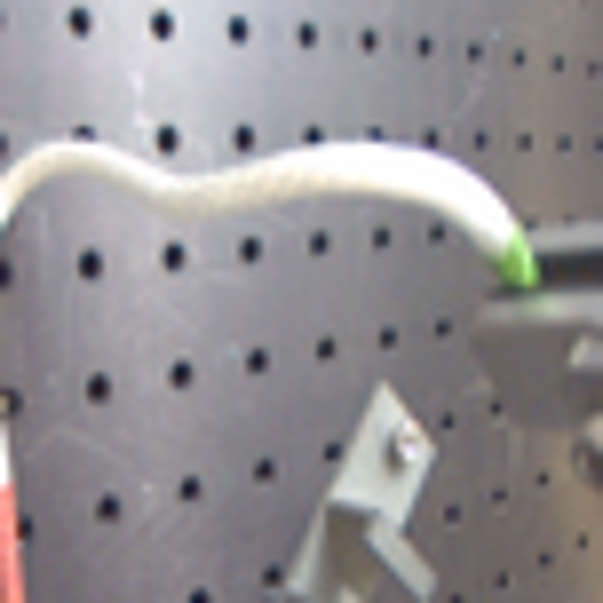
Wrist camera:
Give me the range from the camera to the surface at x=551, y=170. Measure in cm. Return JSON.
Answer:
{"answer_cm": 31.9}
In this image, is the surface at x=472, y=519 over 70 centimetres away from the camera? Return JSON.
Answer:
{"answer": false}
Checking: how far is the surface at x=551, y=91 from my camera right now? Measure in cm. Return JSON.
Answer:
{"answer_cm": 32.0}
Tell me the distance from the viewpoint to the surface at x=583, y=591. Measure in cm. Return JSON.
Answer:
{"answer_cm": 32.8}
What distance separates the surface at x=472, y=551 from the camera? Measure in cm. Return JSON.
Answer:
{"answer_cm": 29.2}
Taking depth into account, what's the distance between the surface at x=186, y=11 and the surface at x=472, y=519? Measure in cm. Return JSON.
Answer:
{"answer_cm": 16.5}
